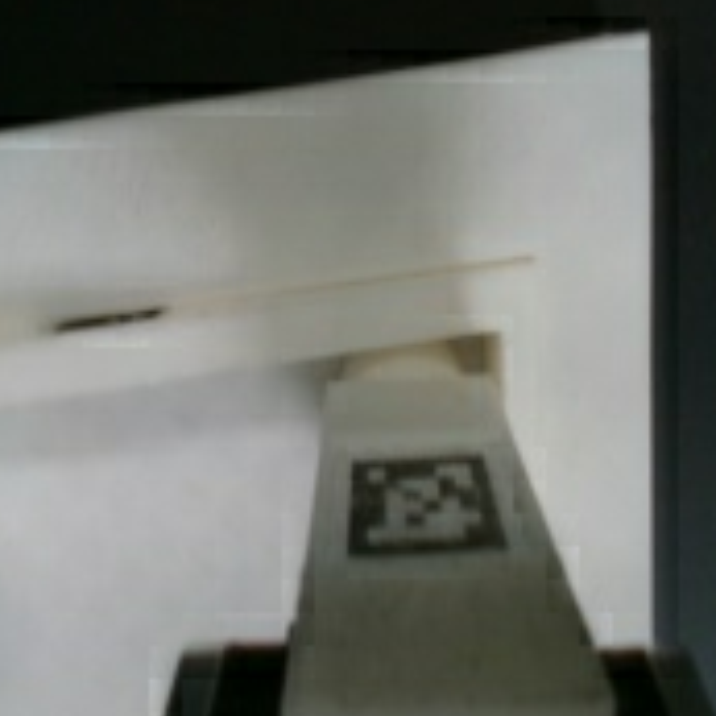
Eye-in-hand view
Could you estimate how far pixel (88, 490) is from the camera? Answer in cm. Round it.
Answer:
Pixel (88, 490) sits about 16 centimeters away.
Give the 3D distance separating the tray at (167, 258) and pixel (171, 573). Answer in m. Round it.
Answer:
Looks like 0.06 meters.
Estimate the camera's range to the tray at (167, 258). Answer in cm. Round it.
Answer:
Roughly 12 centimeters from the viewpoint.
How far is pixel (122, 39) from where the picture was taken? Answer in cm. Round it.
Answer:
About 15 centimeters from the camera.
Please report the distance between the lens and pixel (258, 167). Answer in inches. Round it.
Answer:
About 5 inches.
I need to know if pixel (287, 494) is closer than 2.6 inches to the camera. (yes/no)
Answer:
no
